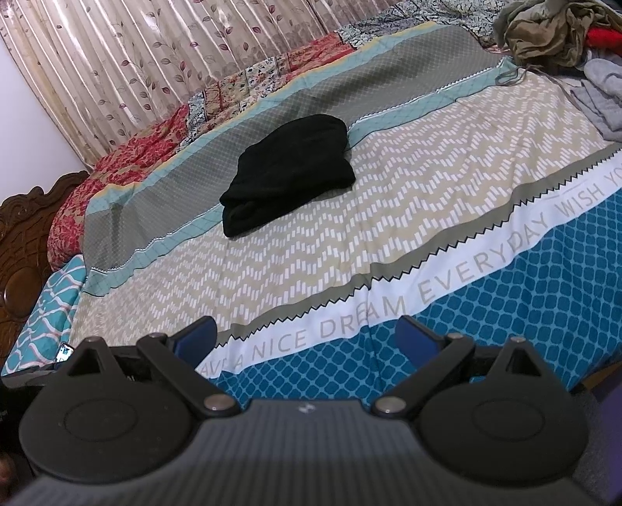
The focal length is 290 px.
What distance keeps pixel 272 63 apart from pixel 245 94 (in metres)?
0.164

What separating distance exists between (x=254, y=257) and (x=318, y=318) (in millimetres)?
170

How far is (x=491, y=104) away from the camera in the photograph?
1.109 ft

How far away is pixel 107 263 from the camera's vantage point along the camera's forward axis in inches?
29.88

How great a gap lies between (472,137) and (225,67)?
1.260m

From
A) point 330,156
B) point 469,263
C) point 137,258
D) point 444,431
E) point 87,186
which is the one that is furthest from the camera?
point 87,186

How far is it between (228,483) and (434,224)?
26.6 centimetres

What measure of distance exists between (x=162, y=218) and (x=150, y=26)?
106.6cm

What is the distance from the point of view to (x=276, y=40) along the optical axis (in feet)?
3.658

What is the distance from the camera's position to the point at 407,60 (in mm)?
549

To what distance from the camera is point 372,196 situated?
341 millimetres

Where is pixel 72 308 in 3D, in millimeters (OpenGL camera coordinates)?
(-703, -187, -645)

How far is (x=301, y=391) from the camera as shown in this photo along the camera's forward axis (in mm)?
216

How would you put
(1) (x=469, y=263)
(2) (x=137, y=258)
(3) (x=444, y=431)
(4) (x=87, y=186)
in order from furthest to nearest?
(4) (x=87, y=186), (2) (x=137, y=258), (1) (x=469, y=263), (3) (x=444, y=431)

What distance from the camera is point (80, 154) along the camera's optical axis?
1261mm

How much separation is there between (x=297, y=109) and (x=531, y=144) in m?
0.536

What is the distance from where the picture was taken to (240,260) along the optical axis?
41.5cm

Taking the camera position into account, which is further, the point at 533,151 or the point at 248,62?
the point at 248,62

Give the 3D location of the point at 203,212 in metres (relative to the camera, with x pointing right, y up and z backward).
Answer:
(-0.237, 0.080, -0.644)

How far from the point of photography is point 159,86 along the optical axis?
45.30 inches

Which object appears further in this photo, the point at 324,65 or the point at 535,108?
the point at 324,65

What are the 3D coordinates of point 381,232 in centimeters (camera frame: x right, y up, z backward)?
(7.8, 1.5, -29.2)

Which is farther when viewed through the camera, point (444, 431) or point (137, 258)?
point (137, 258)
